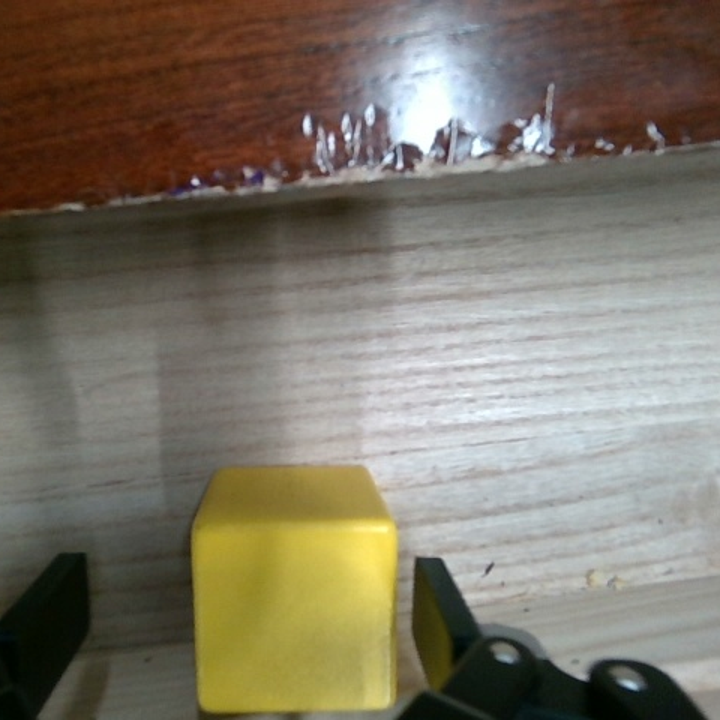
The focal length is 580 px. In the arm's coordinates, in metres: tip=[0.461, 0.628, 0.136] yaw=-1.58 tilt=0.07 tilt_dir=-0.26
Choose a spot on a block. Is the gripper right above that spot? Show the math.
Block: at (294, 587)
Going straight down, the gripper lands at: (256, 573)
Offset right in the image ~ 0.011 m
Offset up in the image ~ 0.007 m (measured parallel to the ground, though from here the point appears below the landing spot)
Image right, in the arm's axes = (cos(yaw), sin(yaw)) = (cos(-1.58), sin(-1.58)) = (-0.009, -1.000)
Image up, in the arm's axes = (-sin(yaw), cos(yaw)) = (1.000, -0.009)
Move = offset right * image right + offset up * image up = 0.011 * (-0.009, -1.000) + 0.007 * (1.000, -0.009) = (0.007, -0.011) m
Target = tip + move = (0.461, 0.628) + (0.007, -0.011) = (0.468, 0.617) m
Length of the move = sqrt(0.007**2 + (-0.011)**2) = 0.013 m
Lined up (within 0.02 m)? 0.013 < 0.02, so yes
